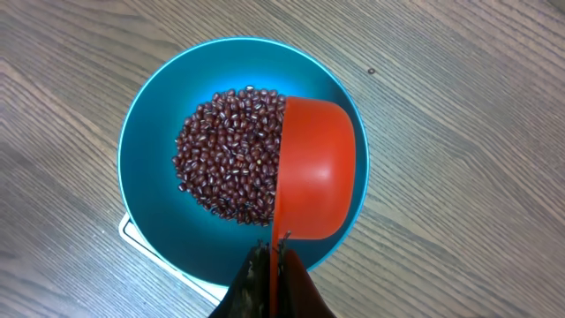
**From the tips of the fingers, how far is it to the red scoop seen at (317, 168)? A rough figure will do.**
3 centimetres

**How distant is the beans seen at (229, 150) from the gripper fingertips? A rough figure will do.**
15 centimetres

